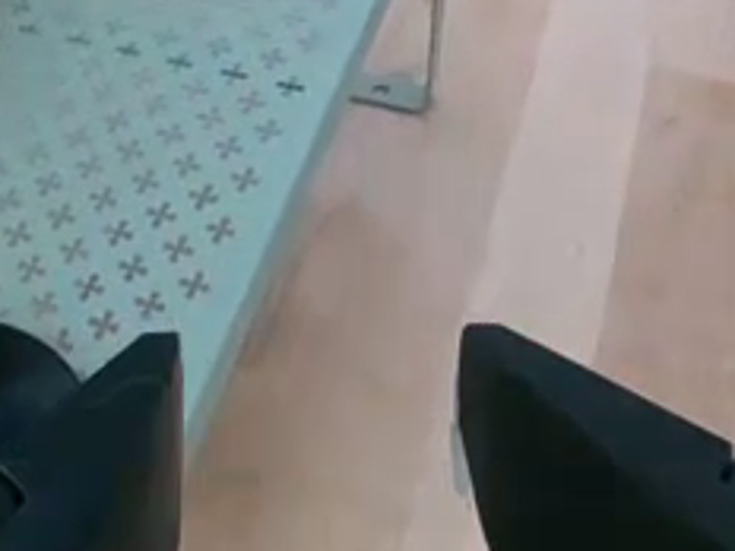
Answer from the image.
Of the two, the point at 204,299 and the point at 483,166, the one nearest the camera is the point at 204,299.
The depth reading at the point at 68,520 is seven centimetres.
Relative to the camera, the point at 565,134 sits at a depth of forty-four centimetres.
